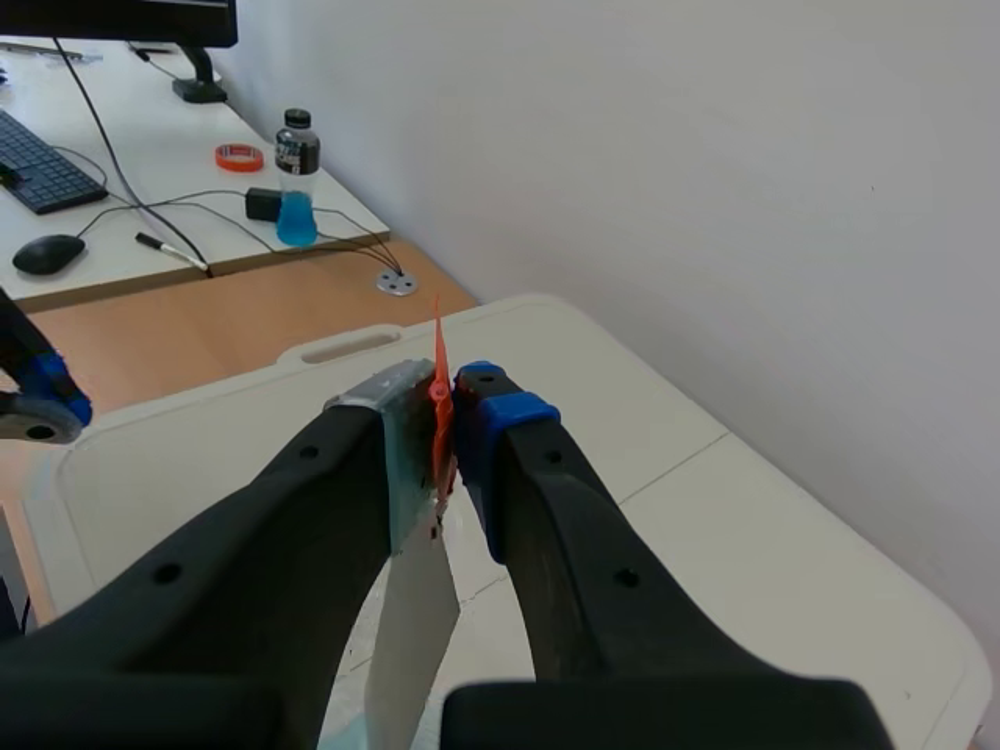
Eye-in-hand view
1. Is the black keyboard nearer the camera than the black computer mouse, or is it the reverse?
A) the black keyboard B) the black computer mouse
B)
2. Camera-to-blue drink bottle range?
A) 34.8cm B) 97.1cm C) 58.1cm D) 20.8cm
B)
